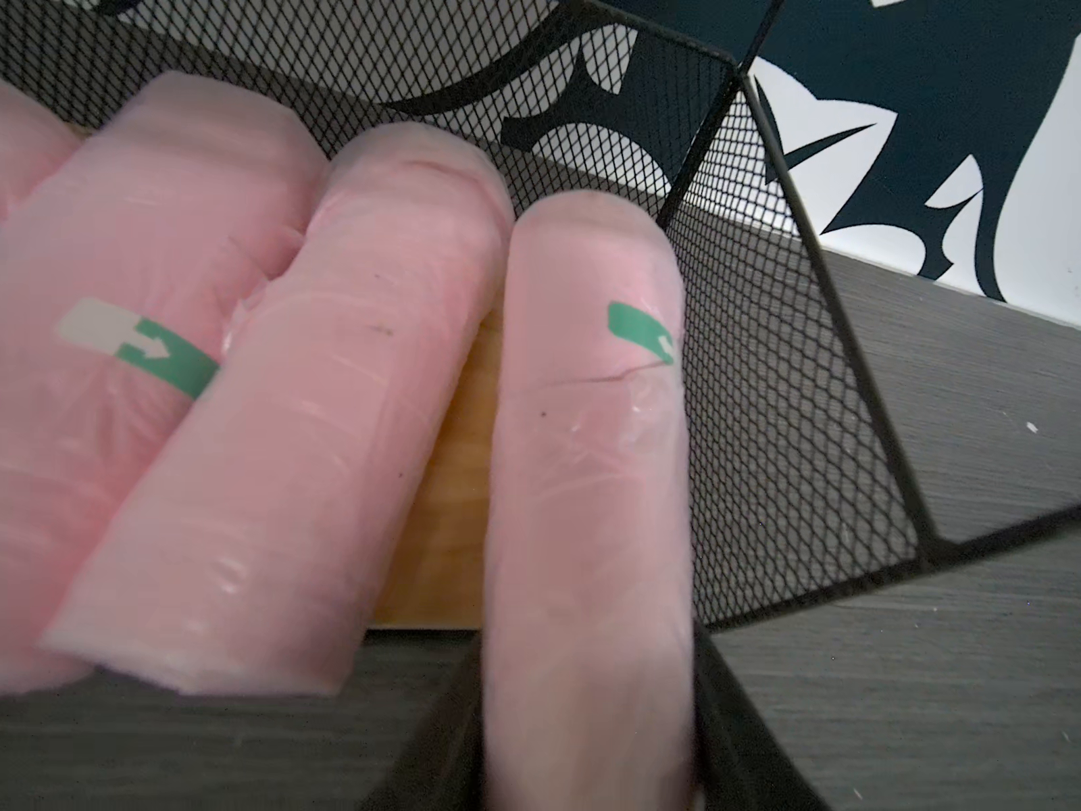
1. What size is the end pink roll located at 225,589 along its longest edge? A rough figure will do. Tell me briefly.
Roughly 13 centimetres at its longest.
